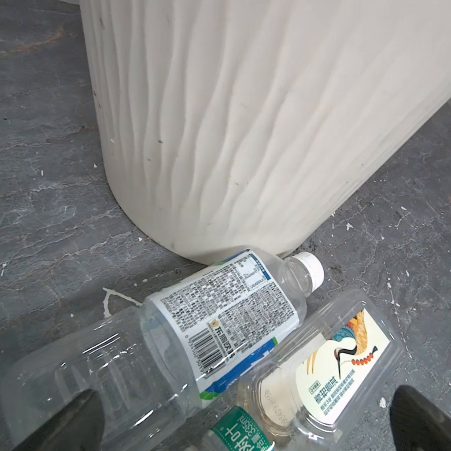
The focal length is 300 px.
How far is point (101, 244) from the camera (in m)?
0.23
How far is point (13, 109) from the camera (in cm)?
26.1
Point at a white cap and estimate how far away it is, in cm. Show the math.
Pixel: (308, 260)
Edge pixels: (302, 252), (320, 285)
Apparent span = √((320 - 302)² + (285 - 252)²) = 38 px
True span ≈ 2.7 cm
Depth = focal length × true span / apparent span = 300 × 2.7 / 38 = 21.3 cm
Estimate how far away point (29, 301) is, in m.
0.19
